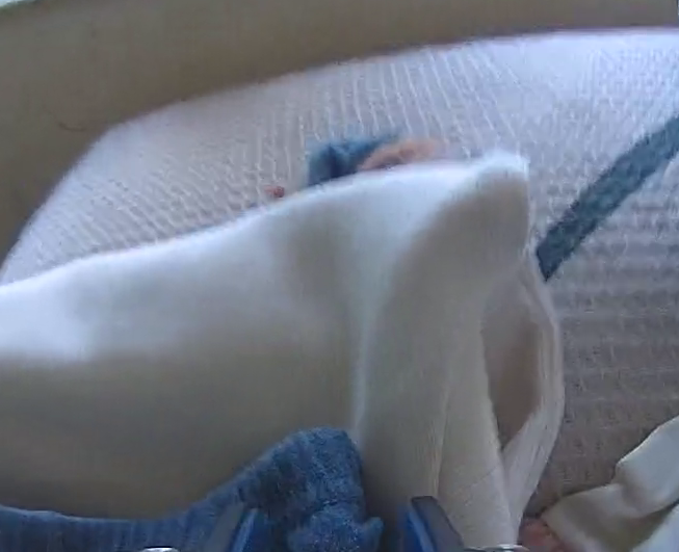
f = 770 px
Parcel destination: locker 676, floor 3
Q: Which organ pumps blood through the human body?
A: The heart pumps blood through the human body.
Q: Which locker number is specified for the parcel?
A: Locker 676
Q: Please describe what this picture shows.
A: The picture shows pieces of white and blue fabric on a pale, textured surface with a dark teal stripe, viewed from above a gripper.
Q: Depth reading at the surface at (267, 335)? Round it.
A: 22 cm
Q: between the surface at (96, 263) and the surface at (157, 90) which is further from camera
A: The surface at (157, 90)
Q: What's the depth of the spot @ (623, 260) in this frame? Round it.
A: 27 cm
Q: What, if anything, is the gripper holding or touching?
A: A piece of blue fabric is between the jaws of the gripper.
